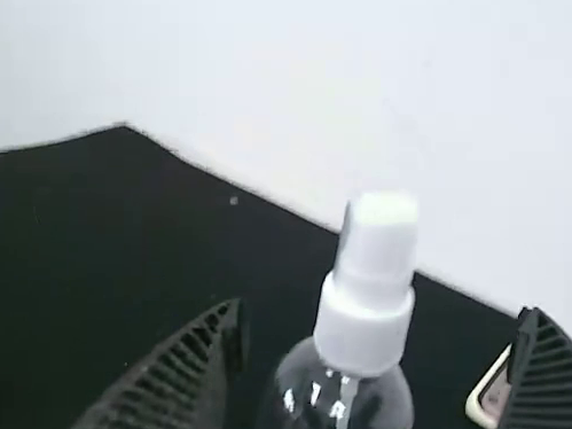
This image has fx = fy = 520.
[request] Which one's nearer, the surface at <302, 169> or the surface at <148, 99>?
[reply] surface at <302, 169>
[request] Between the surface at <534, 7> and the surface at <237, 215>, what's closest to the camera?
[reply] surface at <534, 7>
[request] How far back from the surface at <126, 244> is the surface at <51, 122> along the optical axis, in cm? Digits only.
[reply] 30.0
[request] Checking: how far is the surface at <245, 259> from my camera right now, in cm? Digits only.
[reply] 34.2
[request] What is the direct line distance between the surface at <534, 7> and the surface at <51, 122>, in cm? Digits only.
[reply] 53.5
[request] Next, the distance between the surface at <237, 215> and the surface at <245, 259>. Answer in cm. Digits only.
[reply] 5.9
